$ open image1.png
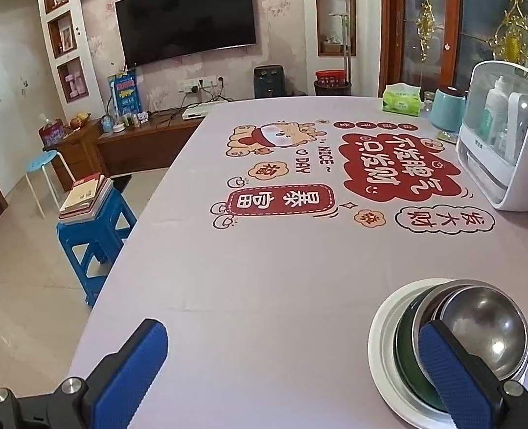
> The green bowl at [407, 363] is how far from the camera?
270mm
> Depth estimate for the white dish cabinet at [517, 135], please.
401mm
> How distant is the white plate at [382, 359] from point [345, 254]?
194mm
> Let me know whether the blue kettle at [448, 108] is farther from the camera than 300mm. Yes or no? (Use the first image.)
Yes
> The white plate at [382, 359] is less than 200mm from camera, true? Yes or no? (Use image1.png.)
No
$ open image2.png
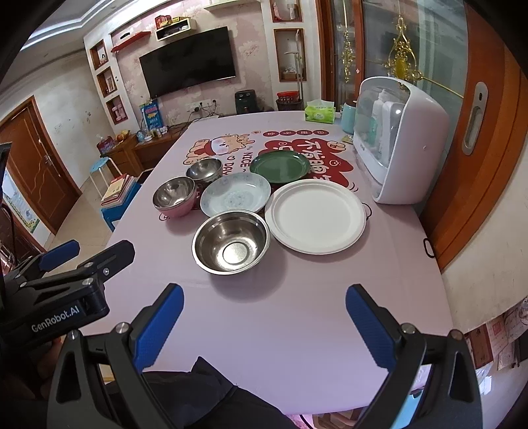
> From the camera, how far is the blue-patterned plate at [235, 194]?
524mm
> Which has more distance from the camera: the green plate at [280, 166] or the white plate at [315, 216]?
The green plate
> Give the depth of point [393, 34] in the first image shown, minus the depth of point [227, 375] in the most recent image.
1153mm
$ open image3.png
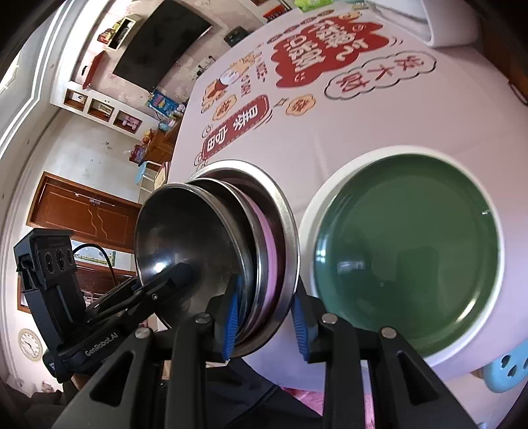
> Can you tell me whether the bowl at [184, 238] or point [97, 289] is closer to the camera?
The bowl at [184, 238]
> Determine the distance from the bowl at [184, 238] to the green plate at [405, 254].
183mm
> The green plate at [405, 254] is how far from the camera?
138mm
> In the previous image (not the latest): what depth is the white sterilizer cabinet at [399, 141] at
300mm
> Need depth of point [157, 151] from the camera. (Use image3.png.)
2138mm
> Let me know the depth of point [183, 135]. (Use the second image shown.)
903mm
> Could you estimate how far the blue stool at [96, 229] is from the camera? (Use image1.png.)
1125mm
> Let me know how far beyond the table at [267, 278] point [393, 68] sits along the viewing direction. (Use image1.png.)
1079mm
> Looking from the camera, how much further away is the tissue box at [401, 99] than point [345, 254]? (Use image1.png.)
439mm
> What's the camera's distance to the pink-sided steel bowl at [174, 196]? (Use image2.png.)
501mm
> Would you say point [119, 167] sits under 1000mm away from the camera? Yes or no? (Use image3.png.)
No
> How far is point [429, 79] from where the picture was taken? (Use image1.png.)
1168mm
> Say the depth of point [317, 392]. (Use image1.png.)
298mm
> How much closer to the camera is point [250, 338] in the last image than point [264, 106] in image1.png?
947mm
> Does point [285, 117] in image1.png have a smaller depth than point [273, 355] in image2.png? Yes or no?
No
